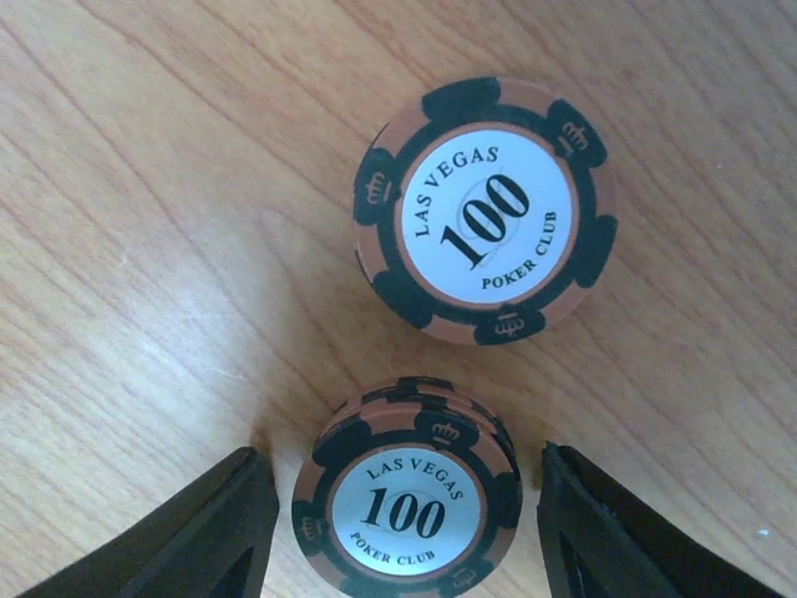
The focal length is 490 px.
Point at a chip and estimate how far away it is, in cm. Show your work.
Location: (486, 223)
Opposite edges: (485, 79), (485, 344)
Apparent size = 344 - 79 = 265 px
Physical size ≈ 3.9 cm
Depth = focal length · physical size / apparent size = 490 · 3.9 / 265 = 7.2 cm
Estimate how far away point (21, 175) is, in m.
0.083
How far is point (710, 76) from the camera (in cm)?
8.1
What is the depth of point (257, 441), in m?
0.095
